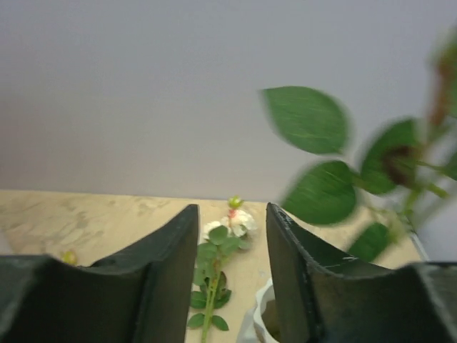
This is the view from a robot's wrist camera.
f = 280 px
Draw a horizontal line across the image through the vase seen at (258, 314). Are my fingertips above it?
yes
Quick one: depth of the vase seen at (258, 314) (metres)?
0.242
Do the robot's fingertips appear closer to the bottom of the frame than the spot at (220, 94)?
yes
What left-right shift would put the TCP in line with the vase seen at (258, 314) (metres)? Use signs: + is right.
0.023
